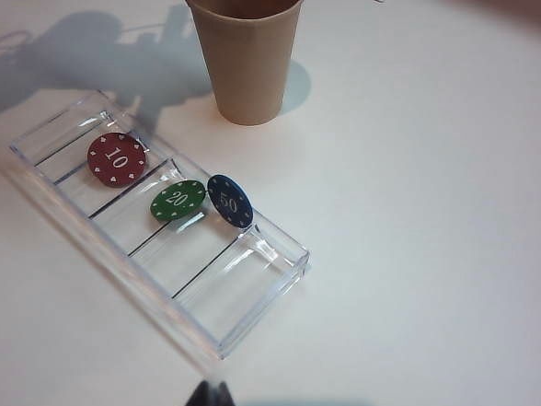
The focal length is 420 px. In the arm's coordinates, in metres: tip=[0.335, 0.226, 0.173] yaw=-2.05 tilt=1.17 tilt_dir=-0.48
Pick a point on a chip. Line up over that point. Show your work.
Chip: at (116, 158)
Spot straight below the gripper: below the image
Error right in the image: about -0.090 m
Error up in the image: about 0.178 m
Image right, in the arm's axes = (cos(yaw), sin(yaw)) = (cos(-2.05), sin(-2.05)) = (-0.461, -0.887)
Image up, in the arm's axes = (-sin(yaw), cos(yaw)) = (0.887, -0.461)
Move = error right * image right + error up * image up = -0.090 * (-0.461, -0.887) + 0.178 * (0.887, -0.461) = (0.199, -0.002) m
Target = tip + move = (0.335, 0.226) + (0.199, -0.002) = (0.534, 0.224) m
Length of the move = sqrt(0.199^2 + (-0.002)^2) = 0.199 m
Lined up already (within 0.02 m)? 0.199 >= 0.02, so no
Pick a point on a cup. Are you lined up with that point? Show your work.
Cup: at (245, 36)
Spot straight below the gripper: below the image
Error right in the image: about 0.001 m
Error up in the image: about 0.213 m
Image right, in the arm's axes = (cos(yaw), sin(yaw)) = (cos(-2.05), sin(-2.05)) = (-0.461, -0.887)
Image up, in the arm's axes = (-sin(yaw), cos(yaw)) = (0.887, -0.461)
Move = error right * image right + error up * image up = 0.001 * (-0.461, -0.887) + 0.213 * (0.887, -0.461) = (0.188, -0.099) m
Target = tip + move = (0.335, 0.226) + (0.188, -0.099) = (0.523, 0.127) m
Length of the move = sqrt(0.188^2 + (-0.099)^2) = 0.212 m
Lined up (within 0.02 m)? 0.212 >= 0.02, so no
